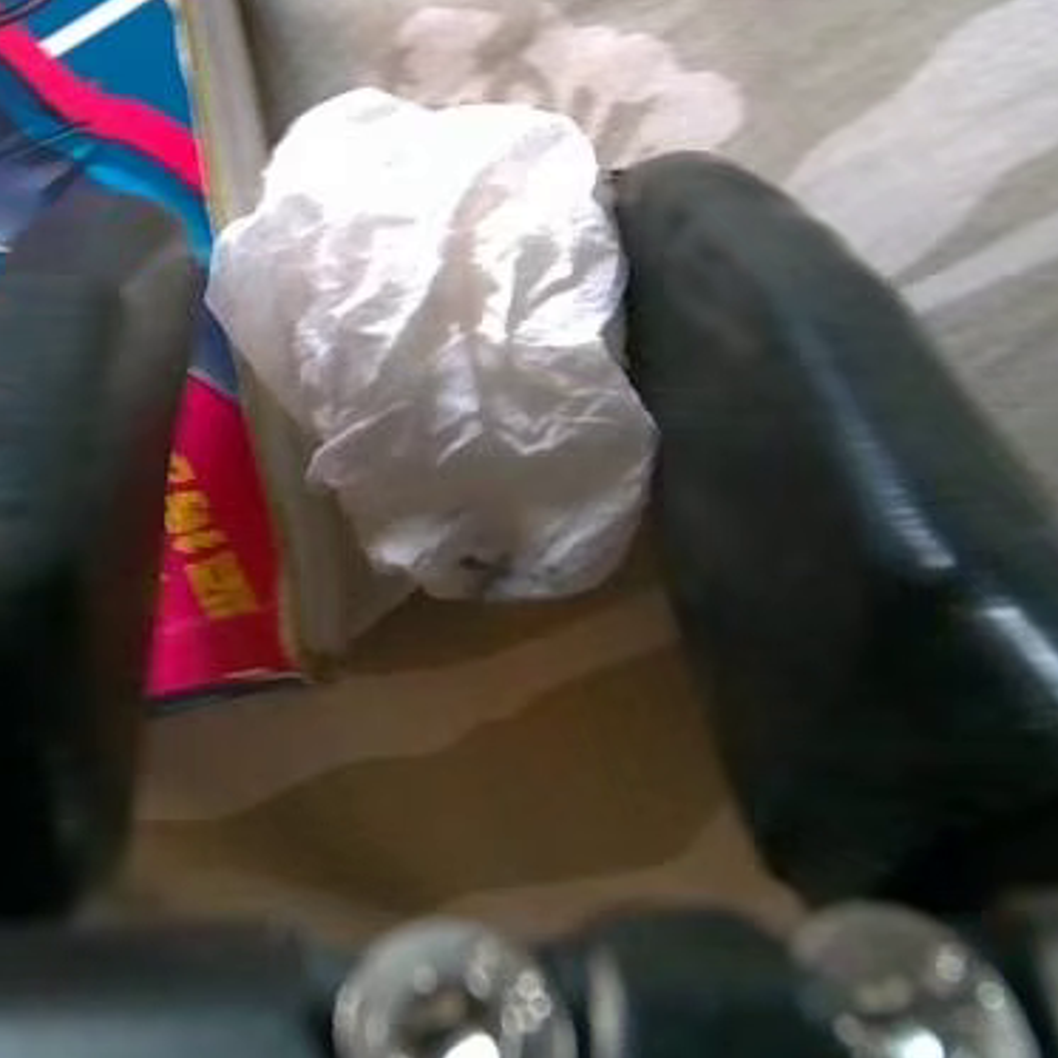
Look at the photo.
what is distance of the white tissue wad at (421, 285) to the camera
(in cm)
Around 9.0 centimetres.

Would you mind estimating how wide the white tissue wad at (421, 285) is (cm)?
Around 3.3 centimetres.

